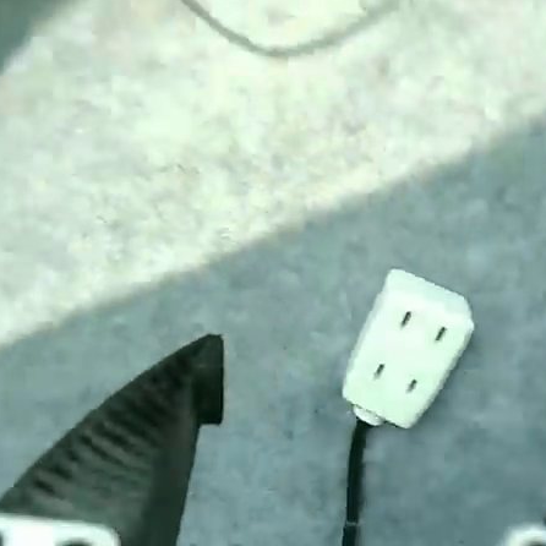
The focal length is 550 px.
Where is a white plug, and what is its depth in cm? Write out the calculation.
Position in the image: (418, 328)
Edges: (360, 334), (448, 374)
Span in the image = sqrt((448 - 360)^2 + (374 - 334)^2) = 97 px
Actual span: about 3.0 cm
Depth = focal length * actual span / span in the image = 550 * 3.0 / 97 = 17.0 cm
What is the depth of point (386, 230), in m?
0.186
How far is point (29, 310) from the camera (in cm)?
21.7
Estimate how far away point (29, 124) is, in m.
0.194
